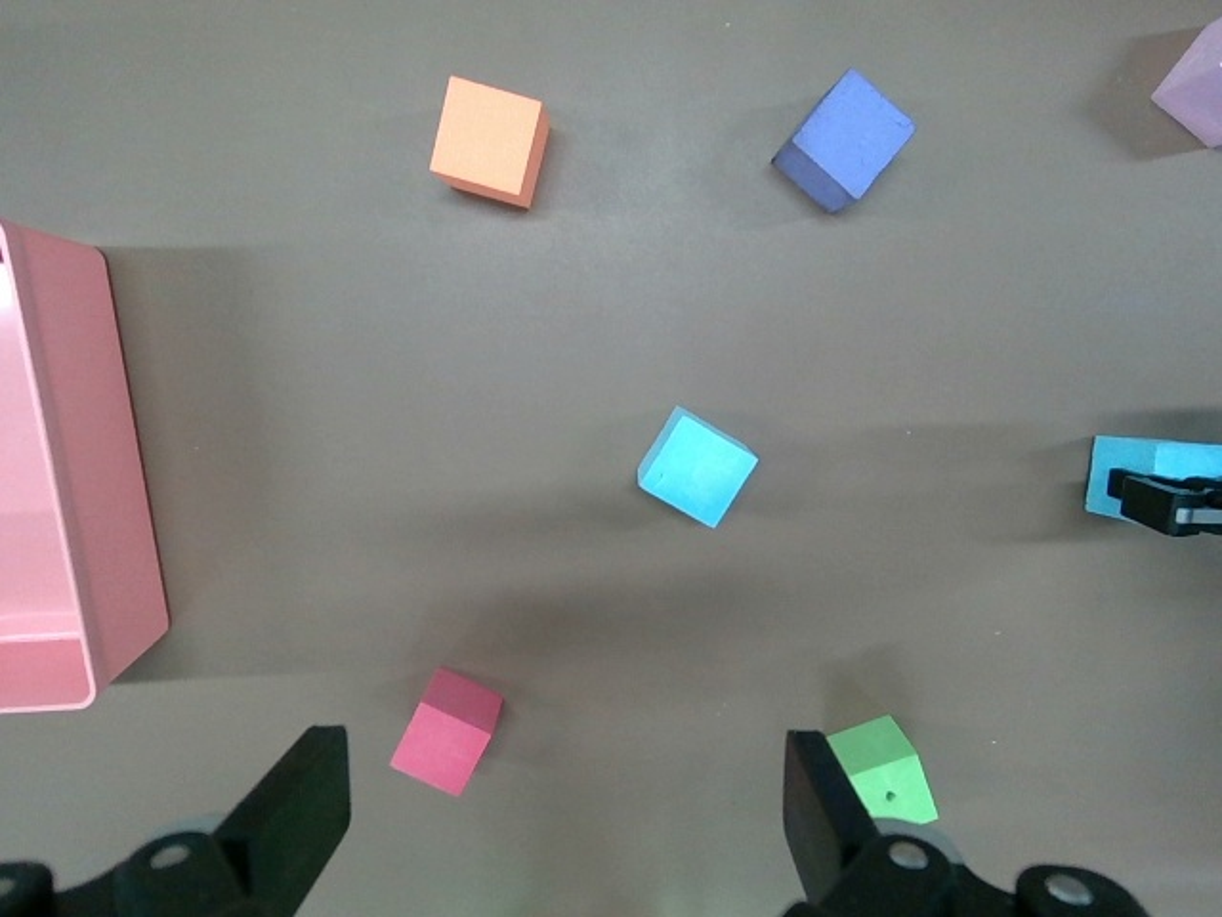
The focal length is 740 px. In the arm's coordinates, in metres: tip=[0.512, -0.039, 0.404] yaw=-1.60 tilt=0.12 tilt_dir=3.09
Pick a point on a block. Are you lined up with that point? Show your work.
Block: pixel (854, 132)
Where the gripper would land: (604, 435)
Offset right in the image ≈ 0.166 m
Offset up in the image ≈ 0.204 m
Image right, in the arm's axes = (cos(yaw), sin(yaw)) = (cos(-1.60), sin(-1.60)) = (-0.029, -1.000)
Image up, in the arm's axes = (-sin(yaw), cos(yaw)) = (1.000, -0.029)
Move = offset right × image right + offset up × image up = 0.166 × (-0.029, -1.000) + 0.204 × (1.000, -0.029) = (0.199, -0.172) m
New position = tip + move = (0.512, -0.039) + (0.199, -0.172) = (0.711, -0.211) m
Distance to move = √(0.199² + (-0.172)²) = 0.263 m
Lined up (within 0.02 m)? 0.263 ≥ 0.02, so no
